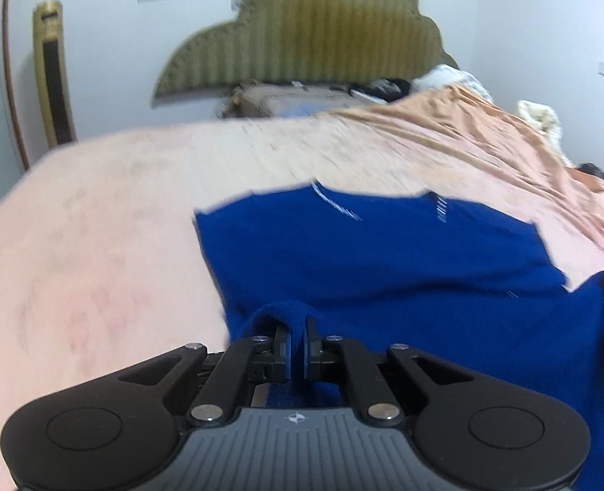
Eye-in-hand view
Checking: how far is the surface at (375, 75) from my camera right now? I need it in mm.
The z-distance from the camera to the surface at (375, 75) is 1531 mm.
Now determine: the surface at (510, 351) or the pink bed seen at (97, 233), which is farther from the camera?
As for the surface at (510, 351) and the pink bed seen at (97, 233), the farther away is the pink bed seen at (97, 233).
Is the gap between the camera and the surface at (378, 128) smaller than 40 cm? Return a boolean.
False
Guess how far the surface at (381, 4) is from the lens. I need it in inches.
From the lens, the surface at (381, 4) is about 48.9 in away.
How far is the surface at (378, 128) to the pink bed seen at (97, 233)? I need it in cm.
A string stretched from the surface at (378, 128) to the pink bed seen at (97, 233) would measure 61.1 cm.
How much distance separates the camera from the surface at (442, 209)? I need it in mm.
From the lens, the surface at (442, 209) is about 389 mm away.
